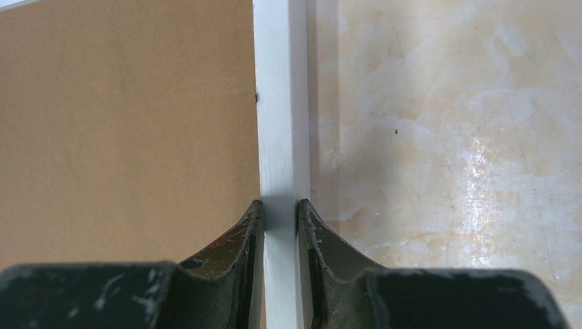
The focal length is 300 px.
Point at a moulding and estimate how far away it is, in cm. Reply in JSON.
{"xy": [278, 103], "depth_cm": 13.7}
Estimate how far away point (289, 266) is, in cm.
14.5
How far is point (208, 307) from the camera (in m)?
0.044
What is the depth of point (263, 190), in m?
0.143
